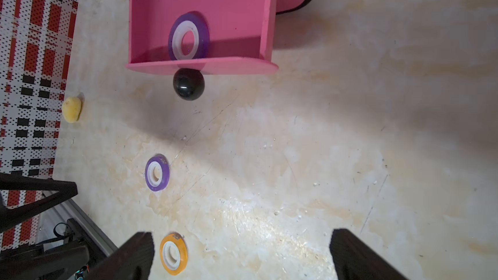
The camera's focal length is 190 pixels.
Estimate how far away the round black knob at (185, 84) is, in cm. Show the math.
Physical size ≈ 3.0 cm
Edge pixels: (173, 84), (204, 84)
Apparent size = 204 - 173 = 31 px
Distance from the camera = focal length × physical size / apparent size = 190 × 3.0 / 31 = 18.4 cm
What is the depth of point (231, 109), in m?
0.27
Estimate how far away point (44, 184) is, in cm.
21.9
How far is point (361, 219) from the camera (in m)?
0.19
